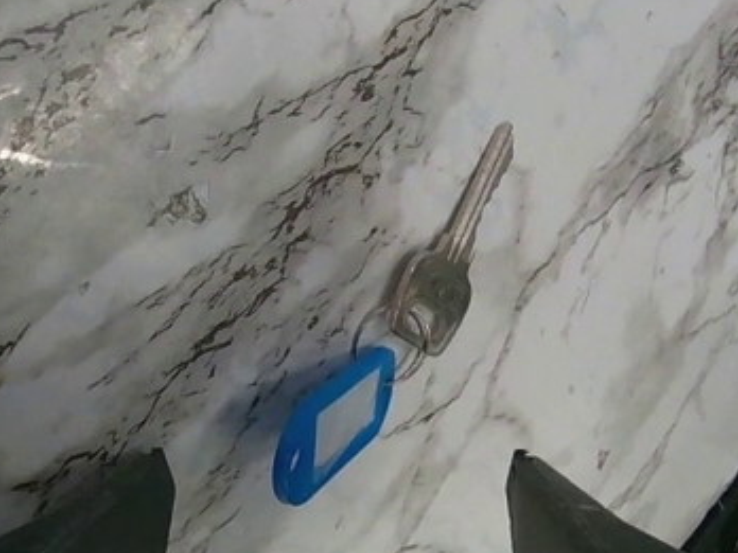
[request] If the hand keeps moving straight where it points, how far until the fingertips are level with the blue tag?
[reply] The fingertips would draw even with the blue tag after a forward move of 0.018 m.
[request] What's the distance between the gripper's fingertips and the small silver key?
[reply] Right now, the small silver key is 0.053 m from the gripper tips.
